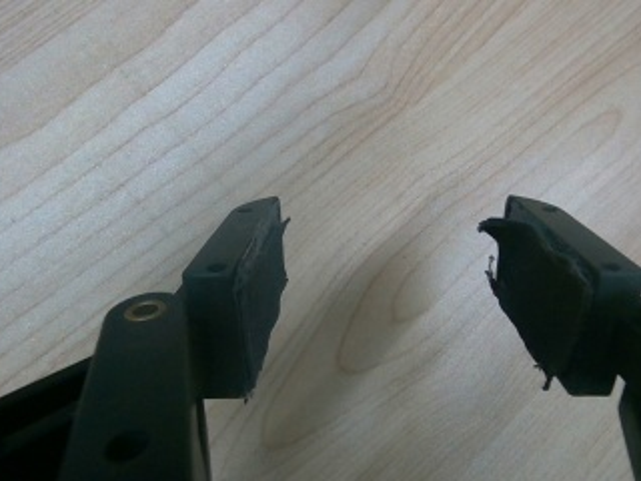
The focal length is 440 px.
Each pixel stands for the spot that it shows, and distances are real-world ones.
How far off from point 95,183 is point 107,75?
0.03 metres

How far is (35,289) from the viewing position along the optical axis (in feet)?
0.42

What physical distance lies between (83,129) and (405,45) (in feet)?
0.34

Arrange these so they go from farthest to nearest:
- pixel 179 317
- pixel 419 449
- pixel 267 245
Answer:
1. pixel 419 449
2. pixel 267 245
3. pixel 179 317

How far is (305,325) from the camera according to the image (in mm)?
128

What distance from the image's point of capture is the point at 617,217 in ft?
0.44

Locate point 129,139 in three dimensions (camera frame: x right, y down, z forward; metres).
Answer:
(-0.056, -0.030, 0.133)

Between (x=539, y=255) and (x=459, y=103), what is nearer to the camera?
(x=539, y=255)

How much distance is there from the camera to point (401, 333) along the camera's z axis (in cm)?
12.9

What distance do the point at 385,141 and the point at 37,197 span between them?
10.3 centimetres

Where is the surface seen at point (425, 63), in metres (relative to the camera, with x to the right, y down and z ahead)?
(0.035, -0.058, 0.139)

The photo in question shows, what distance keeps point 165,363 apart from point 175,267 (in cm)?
6.9

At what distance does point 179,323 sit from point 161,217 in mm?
66

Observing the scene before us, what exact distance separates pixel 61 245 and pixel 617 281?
0.452 ft

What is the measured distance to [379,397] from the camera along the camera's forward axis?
0.415 feet

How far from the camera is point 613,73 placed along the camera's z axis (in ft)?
0.46

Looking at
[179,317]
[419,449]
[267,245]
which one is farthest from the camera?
[419,449]

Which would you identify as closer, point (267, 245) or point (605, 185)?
point (267, 245)

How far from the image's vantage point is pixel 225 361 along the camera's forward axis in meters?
0.08

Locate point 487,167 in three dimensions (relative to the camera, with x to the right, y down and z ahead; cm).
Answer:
(5.4, -2.4, 13.5)

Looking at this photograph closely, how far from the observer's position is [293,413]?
126 mm

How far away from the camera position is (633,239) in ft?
0.44
